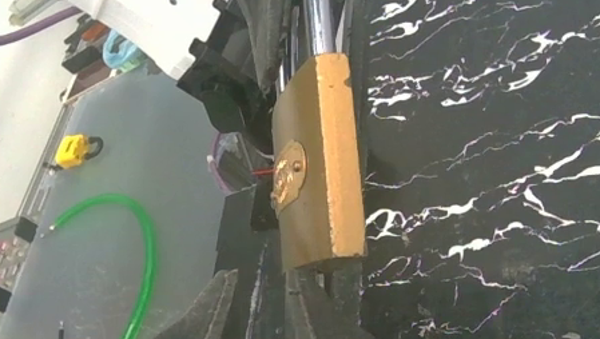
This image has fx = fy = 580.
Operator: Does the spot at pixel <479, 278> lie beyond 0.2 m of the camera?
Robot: Yep.
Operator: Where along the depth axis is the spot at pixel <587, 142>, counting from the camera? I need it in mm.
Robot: About 393 mm.
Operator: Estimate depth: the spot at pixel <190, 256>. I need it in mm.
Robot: About 569 mm.
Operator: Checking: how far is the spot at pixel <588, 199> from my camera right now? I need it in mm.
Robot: About 370 mm.
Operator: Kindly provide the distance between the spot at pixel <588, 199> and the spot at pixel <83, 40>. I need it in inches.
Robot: About 35.9 in.
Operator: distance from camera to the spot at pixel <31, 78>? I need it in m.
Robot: About 2.088 m.
